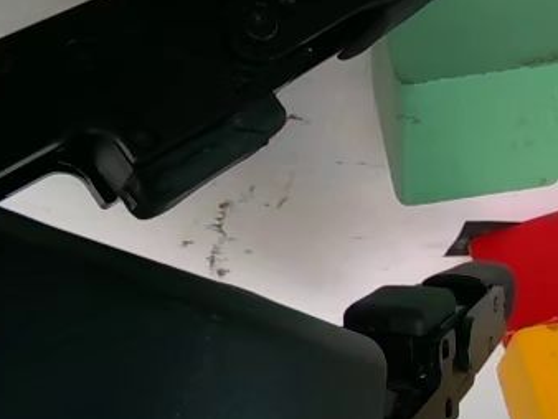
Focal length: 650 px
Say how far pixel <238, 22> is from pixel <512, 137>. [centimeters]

9.5 cm

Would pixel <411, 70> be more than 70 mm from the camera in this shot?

Yes

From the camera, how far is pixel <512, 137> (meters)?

0.157 m

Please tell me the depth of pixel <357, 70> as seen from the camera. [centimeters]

19.6 cm

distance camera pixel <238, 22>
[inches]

3.4 in

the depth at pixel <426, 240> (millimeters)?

283 mm

